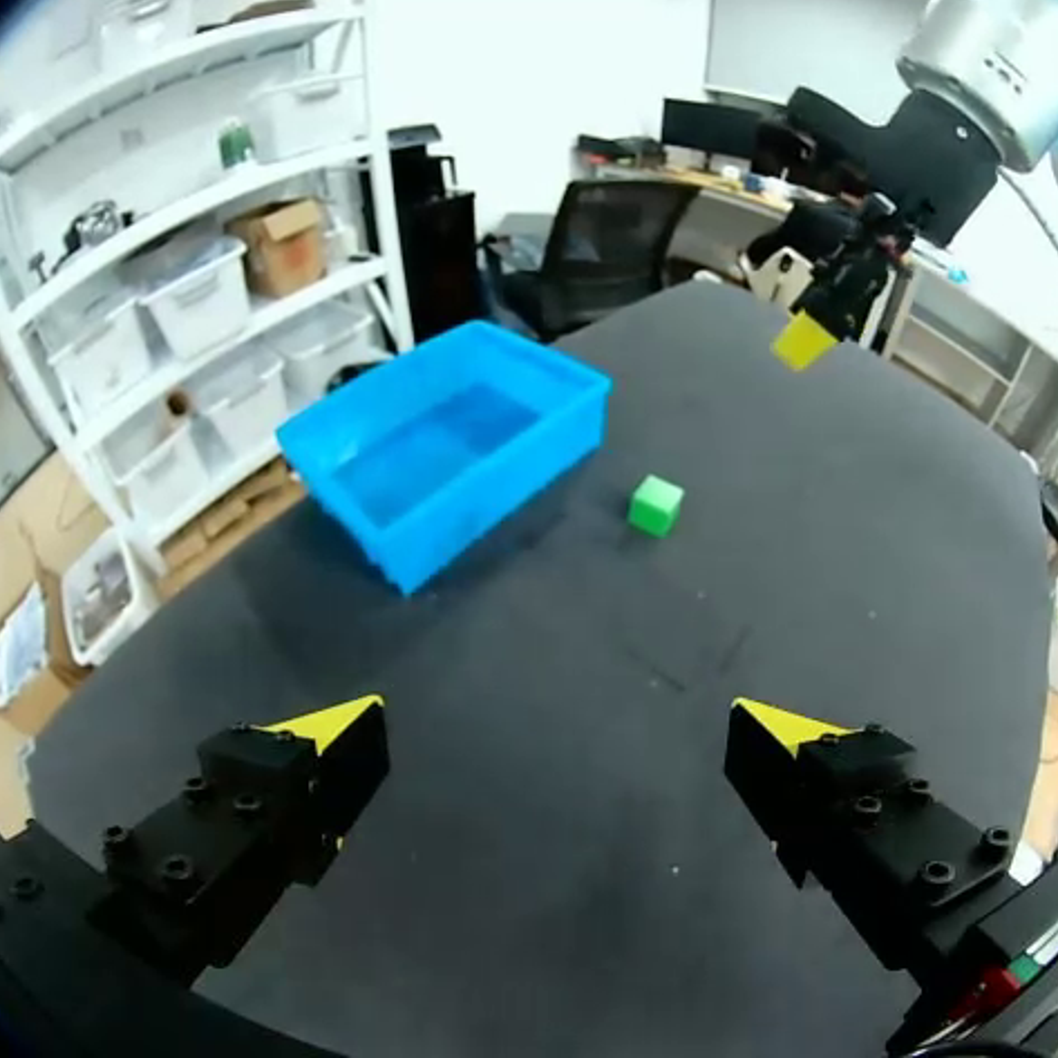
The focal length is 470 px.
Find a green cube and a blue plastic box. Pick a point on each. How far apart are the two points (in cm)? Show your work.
Green cube: pixel (654, 511), depth: about 34.3 cm
Blue plastic box: pixel (444, 437), depth: about 41.9 cm
Gap in the image plane: about 18.9 cm
Depth gap = 41.9 - 34.3 = 7.6 cm
Distance = sqrt(gap in the image plane^2 + depth gap^2) = sqrt(18.9^2 + 7.6^2) = 20.4 cm
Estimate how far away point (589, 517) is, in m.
0.368
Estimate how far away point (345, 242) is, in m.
1.199
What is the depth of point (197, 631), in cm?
28.5
